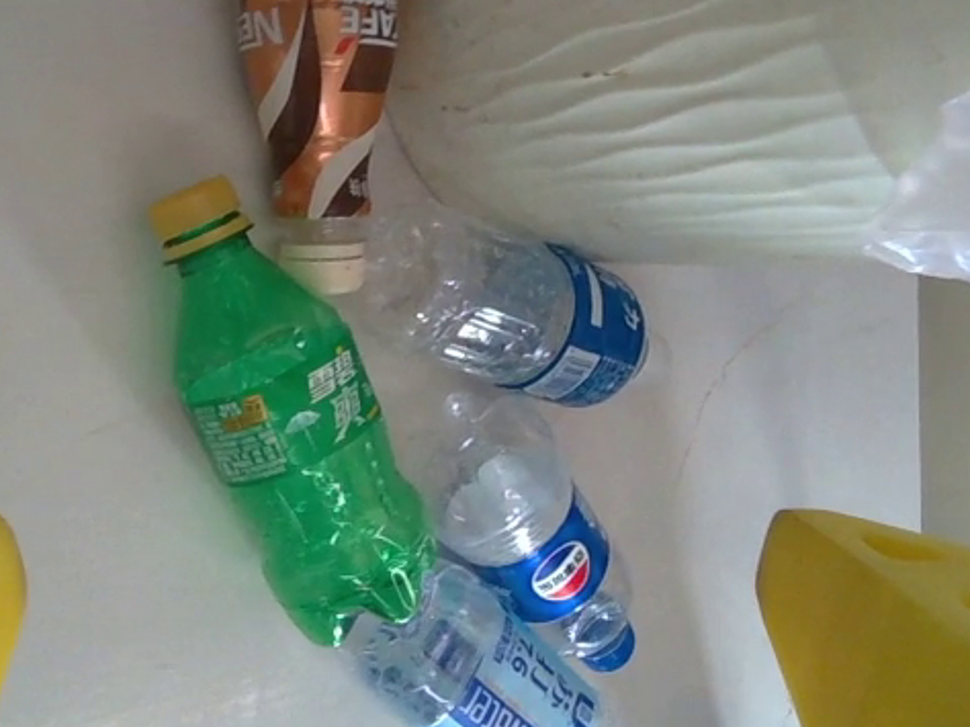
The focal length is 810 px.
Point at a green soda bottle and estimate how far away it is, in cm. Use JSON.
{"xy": [283, 441], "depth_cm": 25.1}
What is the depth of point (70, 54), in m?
0.274
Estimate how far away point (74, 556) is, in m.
0.265
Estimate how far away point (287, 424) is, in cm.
25.1
